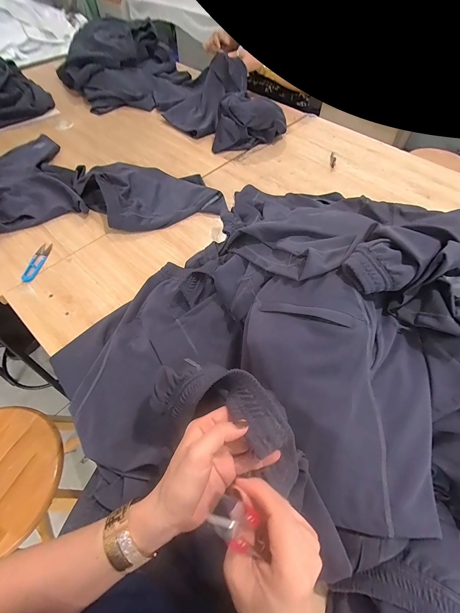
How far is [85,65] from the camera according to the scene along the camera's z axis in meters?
1.019

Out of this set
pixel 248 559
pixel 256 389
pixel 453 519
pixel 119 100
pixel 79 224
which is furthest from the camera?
pixel 119 100

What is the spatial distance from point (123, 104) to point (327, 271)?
1.109 m

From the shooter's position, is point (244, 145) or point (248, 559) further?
point (244, 145)

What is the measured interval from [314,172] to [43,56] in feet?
4.708

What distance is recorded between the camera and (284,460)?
0.305 meters

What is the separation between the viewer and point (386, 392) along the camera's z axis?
0.354m

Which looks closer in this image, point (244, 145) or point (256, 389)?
point (256, 389)

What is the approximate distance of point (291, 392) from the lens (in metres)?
0.360

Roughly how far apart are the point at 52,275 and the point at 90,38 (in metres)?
0.994

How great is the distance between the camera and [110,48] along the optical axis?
41.47 inches

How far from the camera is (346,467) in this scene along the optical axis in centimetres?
32.3

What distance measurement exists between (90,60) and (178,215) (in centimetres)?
82.5

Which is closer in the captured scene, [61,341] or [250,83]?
[61,341]

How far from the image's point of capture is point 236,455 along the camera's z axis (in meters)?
0.296

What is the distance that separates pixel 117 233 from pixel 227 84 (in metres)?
0.746

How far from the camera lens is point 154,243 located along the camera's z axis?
27.16 inches

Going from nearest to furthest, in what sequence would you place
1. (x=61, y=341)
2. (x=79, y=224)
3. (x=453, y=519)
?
(x=453, y=519)
(x=61, y=341)
(x=79, y=224)

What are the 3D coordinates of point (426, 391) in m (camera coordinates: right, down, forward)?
(0.248, 0.108, 0.348)

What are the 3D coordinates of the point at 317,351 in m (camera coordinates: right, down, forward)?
(0.115, 0.059, 0.364)

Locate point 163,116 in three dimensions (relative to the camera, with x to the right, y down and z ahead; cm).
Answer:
(-24.0, -69.0, 100.3)

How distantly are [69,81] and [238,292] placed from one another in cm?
124.1

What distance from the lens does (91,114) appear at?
1021mm
